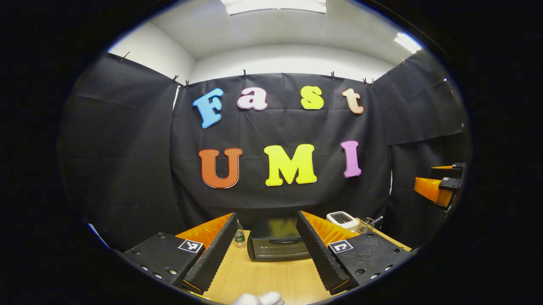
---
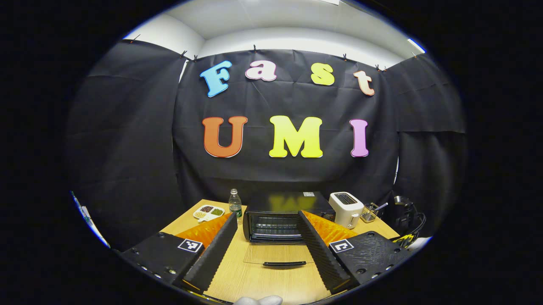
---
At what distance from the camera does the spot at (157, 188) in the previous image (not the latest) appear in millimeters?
Roughly 657 mm.
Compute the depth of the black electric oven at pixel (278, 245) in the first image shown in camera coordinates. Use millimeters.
Roughly 420 mm.
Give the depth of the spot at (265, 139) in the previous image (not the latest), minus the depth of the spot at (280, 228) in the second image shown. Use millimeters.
421 mm.
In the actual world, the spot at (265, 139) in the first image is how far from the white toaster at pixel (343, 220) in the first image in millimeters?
Roughly 752 mm.
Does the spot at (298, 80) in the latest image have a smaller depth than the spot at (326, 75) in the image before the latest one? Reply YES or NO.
YES.
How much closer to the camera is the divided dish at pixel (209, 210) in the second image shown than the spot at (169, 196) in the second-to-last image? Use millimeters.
105 mm.
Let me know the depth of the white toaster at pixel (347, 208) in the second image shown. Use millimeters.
Roughly 477 mm.
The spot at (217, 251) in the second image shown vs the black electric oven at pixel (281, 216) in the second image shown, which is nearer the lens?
The spot at (217, 251) in the second image shown.
